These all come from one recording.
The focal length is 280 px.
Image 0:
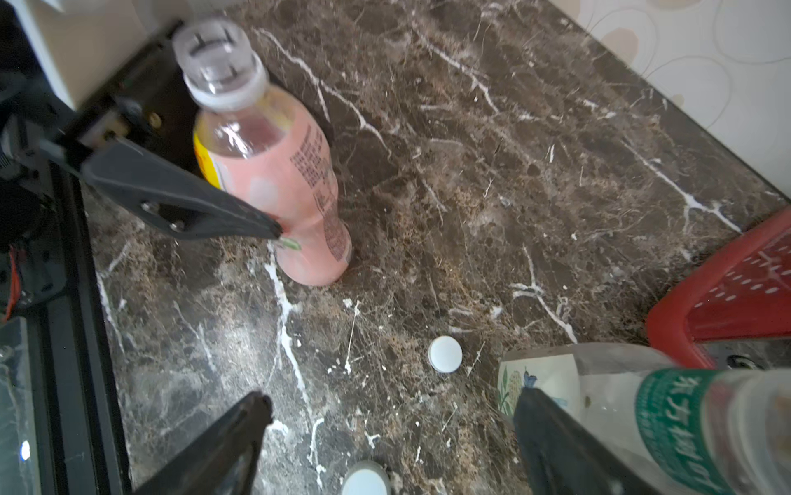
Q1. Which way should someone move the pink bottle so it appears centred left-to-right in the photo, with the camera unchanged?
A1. right

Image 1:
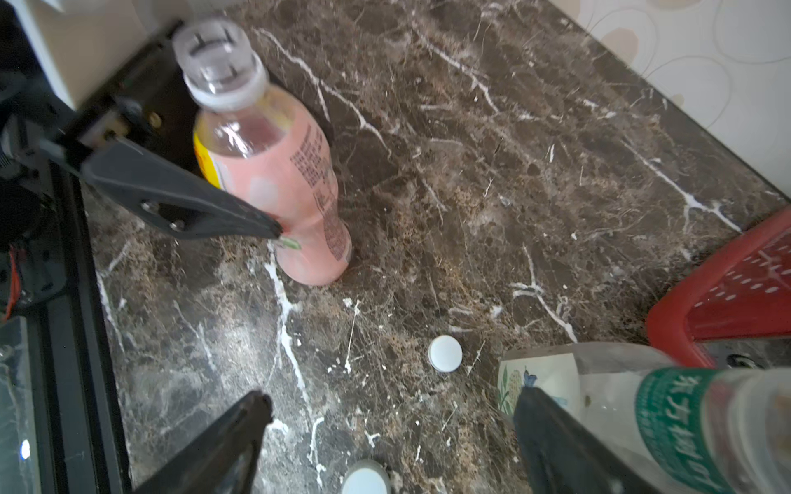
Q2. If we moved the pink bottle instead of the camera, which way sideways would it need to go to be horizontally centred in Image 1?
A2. right

